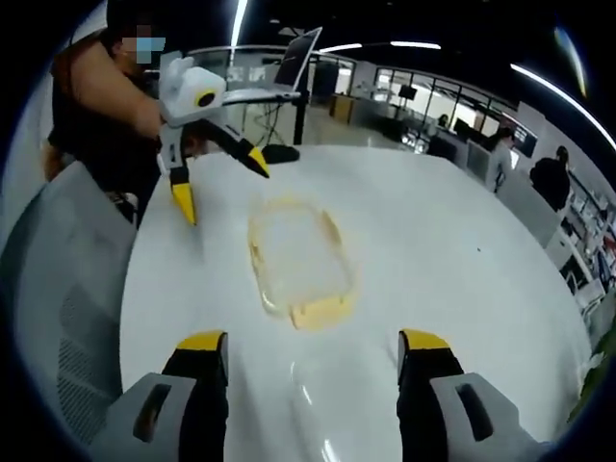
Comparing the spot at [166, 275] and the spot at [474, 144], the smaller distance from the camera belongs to the spot at [166, 275].
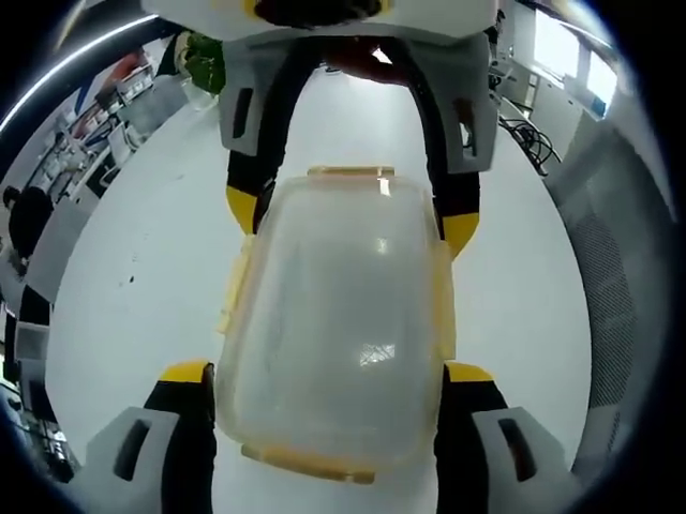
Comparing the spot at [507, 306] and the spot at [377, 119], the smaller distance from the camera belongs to the spot at [507, 306].
